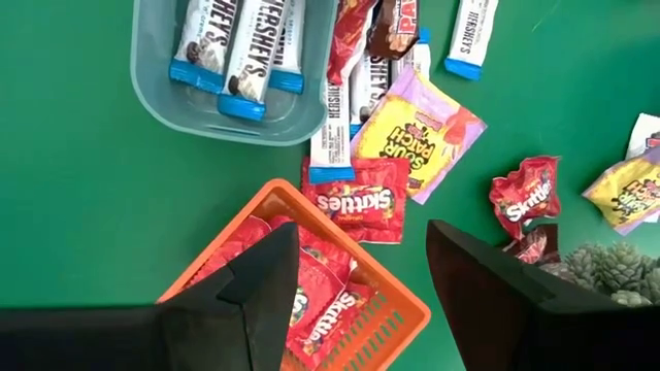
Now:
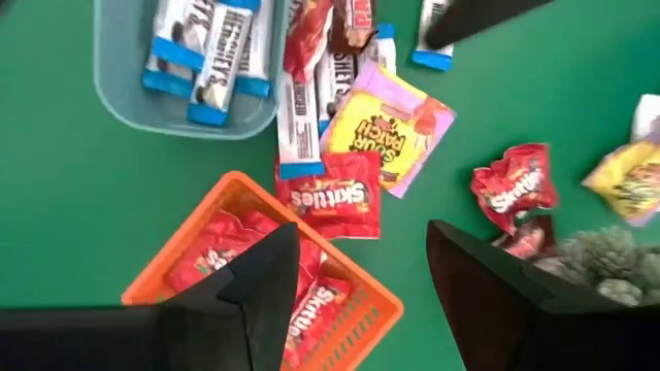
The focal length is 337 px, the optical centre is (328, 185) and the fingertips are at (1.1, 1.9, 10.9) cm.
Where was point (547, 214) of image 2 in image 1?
[552, 223]
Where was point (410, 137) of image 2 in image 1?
[439, 146]
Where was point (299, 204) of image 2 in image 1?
[326, 209]
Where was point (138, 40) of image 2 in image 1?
[169, 26]
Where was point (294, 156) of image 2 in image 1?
[325, 160]
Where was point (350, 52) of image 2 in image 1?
[387, 55]
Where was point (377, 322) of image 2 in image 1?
[403, 327]
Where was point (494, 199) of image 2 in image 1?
[509, 208]
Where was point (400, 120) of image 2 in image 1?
[432, 128]
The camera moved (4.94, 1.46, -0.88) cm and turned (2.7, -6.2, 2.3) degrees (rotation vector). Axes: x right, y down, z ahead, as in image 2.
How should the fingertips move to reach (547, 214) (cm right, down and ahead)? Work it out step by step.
Same point in image 1: (552, 223)
Lens distortion: small
Corrected for the turn = (552, 223) rotated by (-2.7, 6.2, -2.3) degrees = (612, 232)
Disparity in x = 612 - 547 = 65 px
Pixels from centre = 612 - 328 = 284 px
Depth = (focal length * move right - pixels from centre * move ahead) / disparity = (337 * 4.94 - 284 * (-0.88)) / 65 = (1664.78 - (-249.92)) / 65 = 1914.7 / 65 = 29.5 cm
Right of the camera: about 19.4 cm
Down from the camera: about 2.6 cm
From the fingertips = (right, down, depth) - fingertips = (19.4, 2.6, 29.5) - (1.1, 1.9, 10.9) = (18.3, 0.7, 18.6) cm
Is that point where the fingertips would close? no
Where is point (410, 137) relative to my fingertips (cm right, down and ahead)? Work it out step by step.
Same point in image 1: (439, 146)
Lens distortion: small
Corrected for the turn = (439, 146) rotated by (-2.7, 6.2, -2.3) degrees = (479, 155)
Disparity in x = 479 - 410 = 69 px
Pixels from centre = 479 - 328 = 151 px
Depth = (focal length * move right - pixels from centre * move ahead) / disparity = (337 * 4.94 - 151 * (-0.88)) / 69 = (1664.78 - (-132.88)) / 69 = 1797.66 / 69 = 26.1 cm
Right of the camera = (x - centre x) * depth / focal length = (410 - 328) * 26.1 / 337 = 6.4 cm
Down from the camera = (y - centre y) * depth / focal length = (137 - 185) * 26.1 / 337 = -3.7 cm
From the fingertips = (right, down, depth) - fingertips = (6.4, -3.7, 26.1) - (1.1, 1.9, 10.9) = (5.3, -5.6, 15.2) cm
Is that point where the fingertips would close? no
